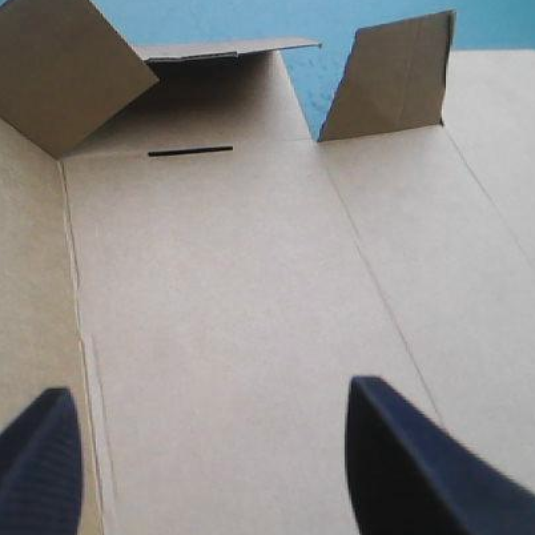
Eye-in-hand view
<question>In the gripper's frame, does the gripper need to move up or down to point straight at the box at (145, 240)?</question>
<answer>down</answer>
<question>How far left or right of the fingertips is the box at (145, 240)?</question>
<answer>left 3.6 centimeters</answer>
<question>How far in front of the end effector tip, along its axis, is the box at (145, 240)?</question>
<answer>27.9 centimeters</answer>
